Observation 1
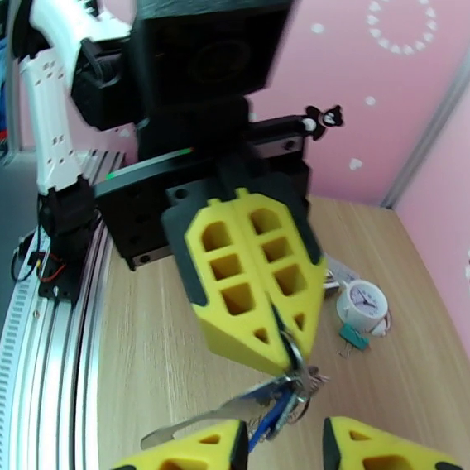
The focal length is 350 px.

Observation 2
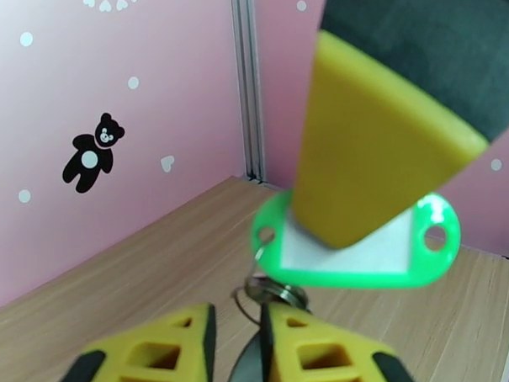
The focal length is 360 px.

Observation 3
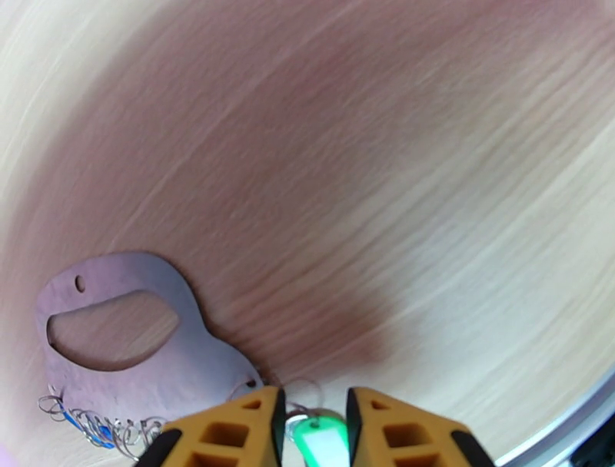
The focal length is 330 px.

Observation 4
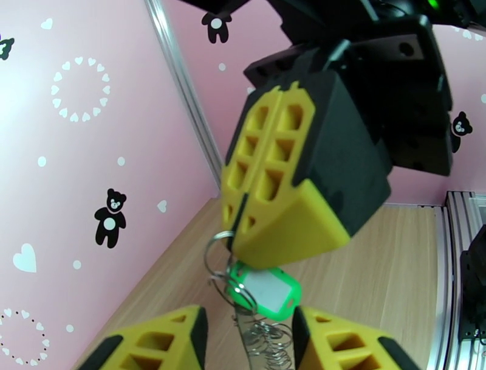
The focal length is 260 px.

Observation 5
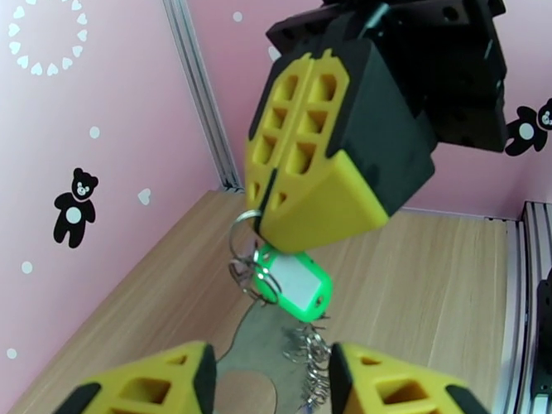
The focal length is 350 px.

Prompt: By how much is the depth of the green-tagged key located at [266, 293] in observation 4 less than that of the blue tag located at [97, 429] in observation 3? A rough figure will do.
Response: 3 centimeters.

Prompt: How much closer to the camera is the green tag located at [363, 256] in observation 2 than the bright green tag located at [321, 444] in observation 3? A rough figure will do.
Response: 4 centimeters.

